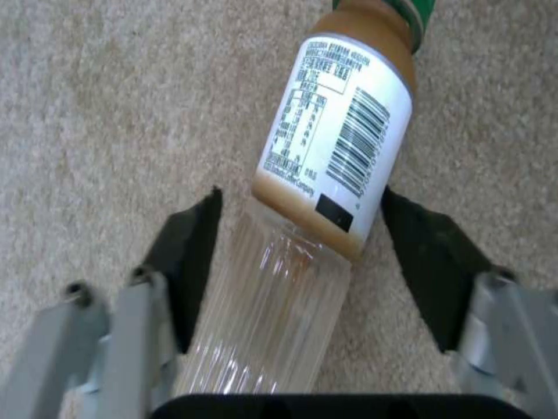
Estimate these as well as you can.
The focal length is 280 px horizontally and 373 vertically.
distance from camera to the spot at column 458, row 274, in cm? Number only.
8.3
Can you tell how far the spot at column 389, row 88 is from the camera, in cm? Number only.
11.6
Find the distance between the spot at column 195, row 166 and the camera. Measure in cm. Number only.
17.3
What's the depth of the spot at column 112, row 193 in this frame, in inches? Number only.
7.3
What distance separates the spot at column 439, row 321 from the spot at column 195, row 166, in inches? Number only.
5.5
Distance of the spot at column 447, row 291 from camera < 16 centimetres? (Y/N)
Y
